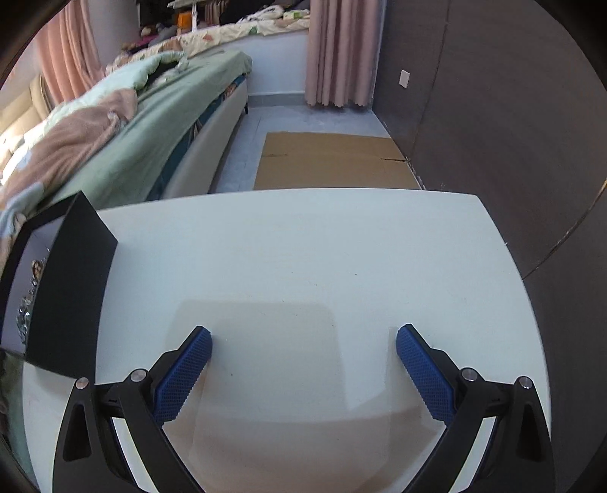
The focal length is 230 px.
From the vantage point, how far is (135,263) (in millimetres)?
139

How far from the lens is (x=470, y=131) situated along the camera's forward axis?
19.64 inches

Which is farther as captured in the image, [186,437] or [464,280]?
[464,280]

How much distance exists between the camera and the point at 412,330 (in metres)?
0.101

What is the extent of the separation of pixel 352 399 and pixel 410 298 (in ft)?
0.220

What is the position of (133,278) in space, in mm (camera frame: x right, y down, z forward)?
(-120, 13, 133)

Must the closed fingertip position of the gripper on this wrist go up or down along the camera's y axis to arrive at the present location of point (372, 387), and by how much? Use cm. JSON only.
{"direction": "down", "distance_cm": 2.8}

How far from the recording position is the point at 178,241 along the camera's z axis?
150mm

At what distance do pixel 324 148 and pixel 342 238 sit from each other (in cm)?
100.1

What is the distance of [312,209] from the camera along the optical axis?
0.166m

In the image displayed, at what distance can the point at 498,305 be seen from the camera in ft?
0.390

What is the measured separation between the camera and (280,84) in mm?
1222

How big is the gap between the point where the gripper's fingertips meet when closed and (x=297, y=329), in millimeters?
10

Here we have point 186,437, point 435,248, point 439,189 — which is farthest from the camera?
point 439,189

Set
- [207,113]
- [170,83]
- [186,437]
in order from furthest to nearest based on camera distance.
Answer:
[207,113], [170,83], [186,437]

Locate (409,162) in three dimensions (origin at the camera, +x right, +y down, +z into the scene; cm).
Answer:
(49.9, -46.3, 95.1)

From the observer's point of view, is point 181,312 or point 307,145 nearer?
point 181,312

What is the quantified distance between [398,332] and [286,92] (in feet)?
5.406

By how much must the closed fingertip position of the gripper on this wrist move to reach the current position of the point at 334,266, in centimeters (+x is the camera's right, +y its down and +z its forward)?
(1.8, -3.3, 1.1)

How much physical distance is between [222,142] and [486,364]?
992mm

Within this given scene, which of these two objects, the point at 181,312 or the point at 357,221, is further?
the point at 357,221

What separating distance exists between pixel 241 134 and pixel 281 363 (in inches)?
50.47

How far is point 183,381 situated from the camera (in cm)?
7.9

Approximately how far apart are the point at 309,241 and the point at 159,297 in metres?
0.104

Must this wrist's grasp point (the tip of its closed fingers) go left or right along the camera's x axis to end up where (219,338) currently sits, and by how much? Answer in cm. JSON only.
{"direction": "left", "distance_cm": 4.7}

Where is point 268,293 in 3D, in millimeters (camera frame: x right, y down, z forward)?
(-19, 19, 131)

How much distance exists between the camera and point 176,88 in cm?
43.9
